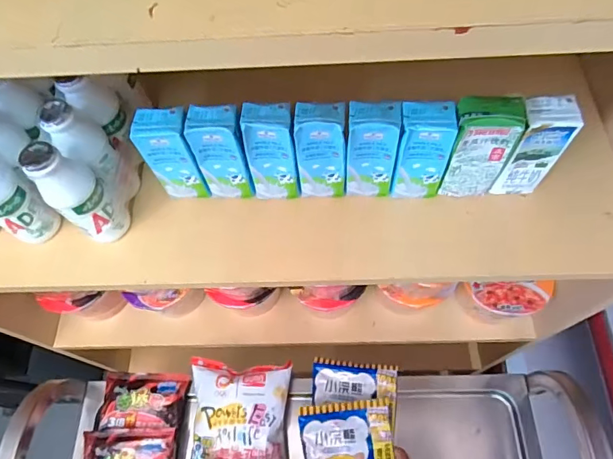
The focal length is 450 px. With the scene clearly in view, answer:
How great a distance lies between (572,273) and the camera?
499 millimetres

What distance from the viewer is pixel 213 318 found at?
78.6 centimetres

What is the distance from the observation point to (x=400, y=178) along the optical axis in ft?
1.57

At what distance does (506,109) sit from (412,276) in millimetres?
208

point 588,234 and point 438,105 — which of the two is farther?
point 588,234

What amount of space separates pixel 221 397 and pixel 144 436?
131mm

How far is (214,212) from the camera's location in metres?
0.53

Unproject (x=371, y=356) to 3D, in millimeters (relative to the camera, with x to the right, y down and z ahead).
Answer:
(157, 308, 1082)

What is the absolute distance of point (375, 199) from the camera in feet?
1.67

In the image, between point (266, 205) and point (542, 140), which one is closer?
point (542, 140)

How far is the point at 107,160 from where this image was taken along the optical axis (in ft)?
1.52

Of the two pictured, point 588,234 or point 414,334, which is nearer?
point 588,234

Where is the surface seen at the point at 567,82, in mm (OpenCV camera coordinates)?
(341, -191, 580)

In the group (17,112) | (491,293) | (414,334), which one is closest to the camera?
(17,112)

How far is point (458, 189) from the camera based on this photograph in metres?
0.49

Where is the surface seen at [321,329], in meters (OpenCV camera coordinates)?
(0.025, 0.172, 0.765)

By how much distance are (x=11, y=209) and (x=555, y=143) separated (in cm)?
54.4

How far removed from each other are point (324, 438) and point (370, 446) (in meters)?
0.07

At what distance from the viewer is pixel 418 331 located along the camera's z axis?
0.78 metres

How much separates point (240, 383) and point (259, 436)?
76mm

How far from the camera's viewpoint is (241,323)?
78.2 centimetres

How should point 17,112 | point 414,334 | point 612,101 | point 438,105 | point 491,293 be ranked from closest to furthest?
1. point 438,105
2. point 17,112
3. point 612,101
4. point 491,293
5. point 414,334

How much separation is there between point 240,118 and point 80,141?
0.16 meters
